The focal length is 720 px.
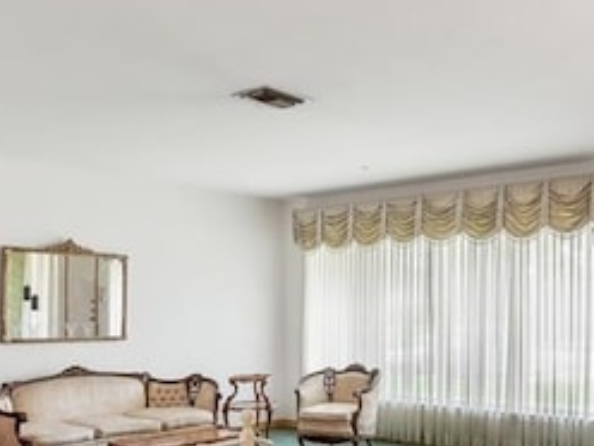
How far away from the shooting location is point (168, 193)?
8.13 m

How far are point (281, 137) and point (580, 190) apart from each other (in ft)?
8.61

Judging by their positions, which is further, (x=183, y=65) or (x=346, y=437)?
(x=346, y=437)

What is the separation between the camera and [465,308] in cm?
703

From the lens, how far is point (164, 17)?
3.74 meters

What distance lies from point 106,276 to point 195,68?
12.0ft

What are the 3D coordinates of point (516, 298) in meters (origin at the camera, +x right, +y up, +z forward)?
(2.09, -0.71, 6.60)

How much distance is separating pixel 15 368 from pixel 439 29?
505 cm

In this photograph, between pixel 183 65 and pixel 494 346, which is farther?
pixel 494 346

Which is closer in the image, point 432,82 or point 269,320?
point 432,82

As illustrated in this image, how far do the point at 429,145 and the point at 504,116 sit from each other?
3.26 feet

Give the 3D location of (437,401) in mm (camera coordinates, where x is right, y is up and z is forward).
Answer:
(1424, -1822, 7101)

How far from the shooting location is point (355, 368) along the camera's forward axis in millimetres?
7541

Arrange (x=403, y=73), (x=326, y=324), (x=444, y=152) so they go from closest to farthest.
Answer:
(x=403, y=73), (x=444, y=152), (x=326, y=324)

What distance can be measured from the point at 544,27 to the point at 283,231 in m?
5.93

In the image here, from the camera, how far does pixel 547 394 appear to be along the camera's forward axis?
6212 mm

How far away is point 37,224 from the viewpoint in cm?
717

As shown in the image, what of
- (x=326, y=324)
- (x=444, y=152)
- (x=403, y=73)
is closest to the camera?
(x=403, y=73)

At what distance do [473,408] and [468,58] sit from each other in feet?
13.0

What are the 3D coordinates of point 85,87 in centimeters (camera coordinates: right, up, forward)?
(-121, 79, 491)

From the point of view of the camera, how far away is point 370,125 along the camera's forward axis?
5.42m

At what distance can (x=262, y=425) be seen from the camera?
8.08m

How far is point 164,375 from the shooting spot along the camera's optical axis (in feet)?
25.9
